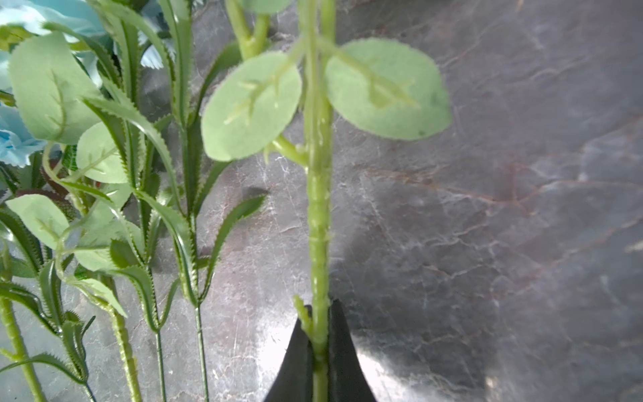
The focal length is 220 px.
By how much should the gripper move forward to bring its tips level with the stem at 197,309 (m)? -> 0.024 m
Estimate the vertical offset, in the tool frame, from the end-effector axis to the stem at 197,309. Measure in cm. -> 2.3 cm down
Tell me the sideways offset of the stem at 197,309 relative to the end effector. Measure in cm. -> 6.8 cm to the left
